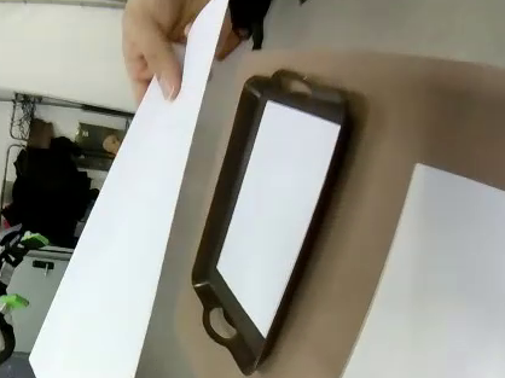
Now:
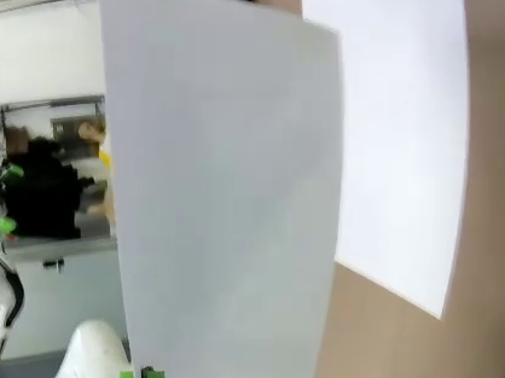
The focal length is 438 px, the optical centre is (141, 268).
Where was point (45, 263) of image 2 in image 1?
[34, 263]
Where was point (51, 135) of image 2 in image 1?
[75, 138]
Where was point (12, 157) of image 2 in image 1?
[32, 150]
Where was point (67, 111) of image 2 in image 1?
[97, 119]
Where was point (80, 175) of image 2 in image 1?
[92, 185]
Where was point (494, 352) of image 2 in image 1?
out of view
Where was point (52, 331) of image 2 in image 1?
[25, 329]
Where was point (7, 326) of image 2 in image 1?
out of view
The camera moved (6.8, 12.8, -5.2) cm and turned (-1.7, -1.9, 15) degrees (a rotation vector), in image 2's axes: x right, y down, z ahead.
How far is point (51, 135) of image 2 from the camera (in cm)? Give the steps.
In image 1: (75, 138)
Lens distortion: too large to triangulate
Depth ≈ 408.5 cm
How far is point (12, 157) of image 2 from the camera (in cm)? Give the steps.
In image 1: (32, 150)
Lens distortion: too large to triangulate
Depth ≈ 400.5 cm
